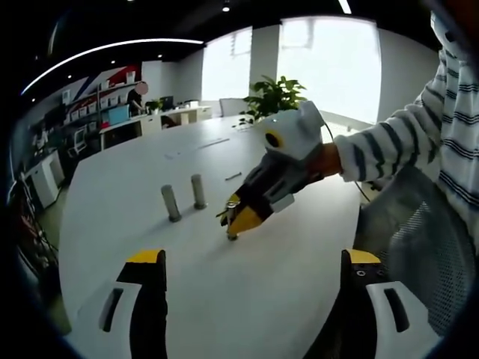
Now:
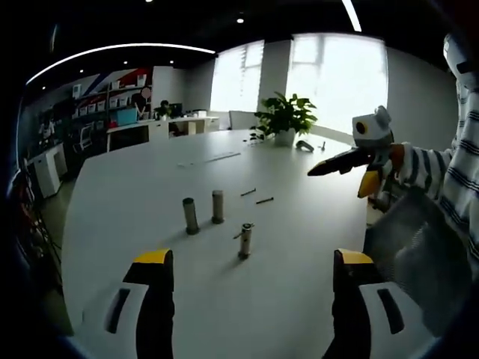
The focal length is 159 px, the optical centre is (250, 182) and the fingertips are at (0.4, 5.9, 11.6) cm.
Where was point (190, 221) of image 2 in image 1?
[171, 209]
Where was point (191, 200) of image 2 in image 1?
[169, 187]
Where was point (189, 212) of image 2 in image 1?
[168, 199]
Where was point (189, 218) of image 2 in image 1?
[170, 206]
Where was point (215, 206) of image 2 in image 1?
[195, 192]
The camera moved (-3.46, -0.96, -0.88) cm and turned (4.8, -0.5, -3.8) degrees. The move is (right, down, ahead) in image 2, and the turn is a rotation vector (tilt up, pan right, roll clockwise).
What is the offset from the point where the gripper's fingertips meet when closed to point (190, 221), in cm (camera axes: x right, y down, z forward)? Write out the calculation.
In image 1: (171, 209)
Lens distortion: too large to triangulate
Estimated depth ~ 25.0 cm
Right of the camera ~ -10.2 cm
Down from the camera ~ 6.6 cm
From the fingertips = (right, down, depth) - fingertips = (-10.2, 6.6, 25.0) - (0.4, 5.9, 11.6) = (-10.6, 0.7, 13.4) cm
If I closed now, would that point be between the fingertips? no
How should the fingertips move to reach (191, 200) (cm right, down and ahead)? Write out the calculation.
In image 1: (169, 187)
Lens distortion: too large to triangulate
Estimated depth ~ 24.6 cm
Right of the camera ~ -9.6 cm
Down from the camera ~ 2.8 cm
From the fingertips = (right, down, depth) - fingertips = (-9.6, 2.8, 24.6) - (0.4, 5.9, 11.6) = (-10.0, -3.1, 13.0) cm
If I closed now, would that point be between the fingertips? no
